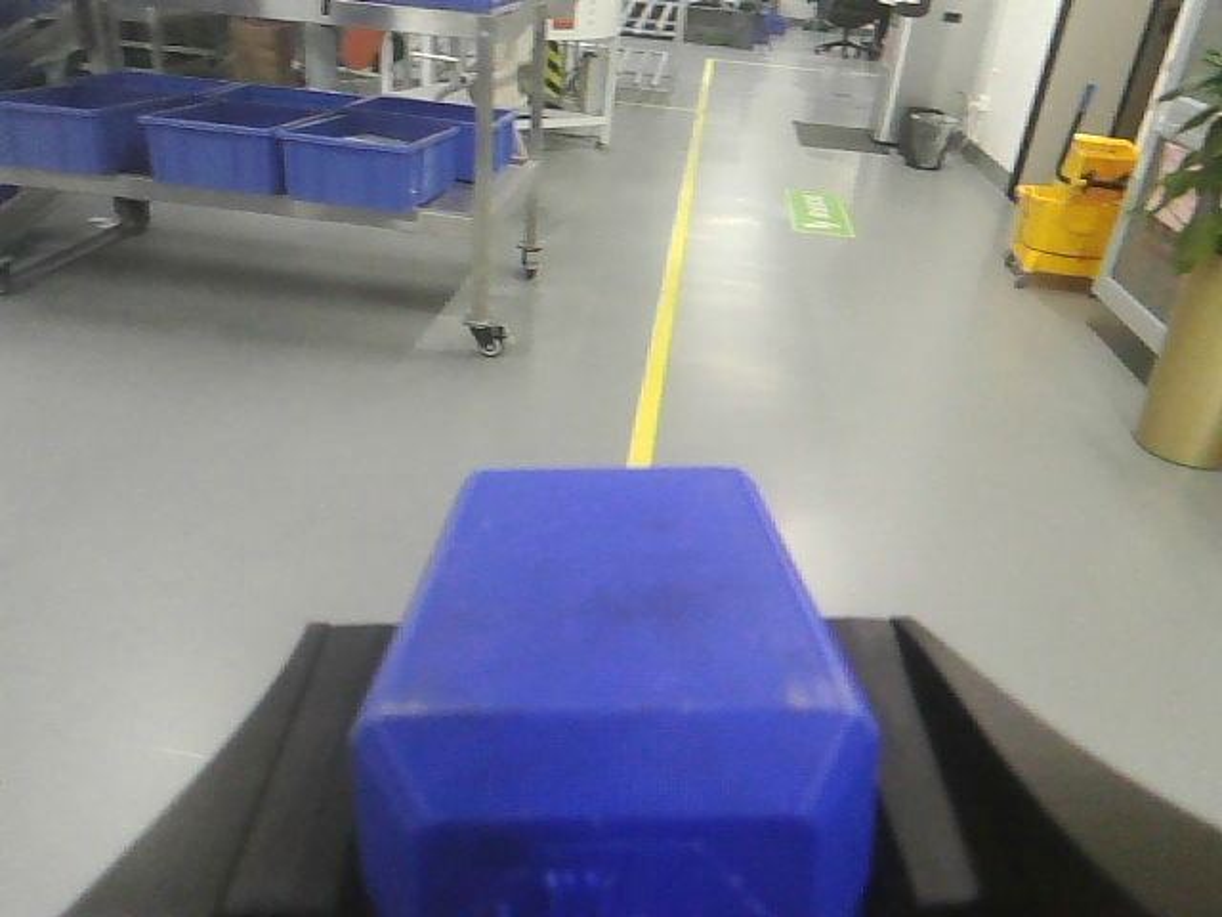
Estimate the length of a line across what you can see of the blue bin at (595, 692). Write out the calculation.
True size ~ 3.9 cm
Edge pixels: (371, 692), (860, 692)
Size in the image = 860 - 371 = 489 px
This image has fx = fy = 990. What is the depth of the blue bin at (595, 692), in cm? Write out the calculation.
Distance from the camera = focal length * true size / size in the image = 990 * 3.9 / 489 = 7.9 cm
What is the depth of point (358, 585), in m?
1.735
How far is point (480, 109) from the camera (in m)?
2.355
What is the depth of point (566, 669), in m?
0.083
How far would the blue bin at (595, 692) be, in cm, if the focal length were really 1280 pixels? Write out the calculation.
Distance from the camera = focal length * true size / size in the image = 1280 * 3.9 / 489 = 10.2 cm
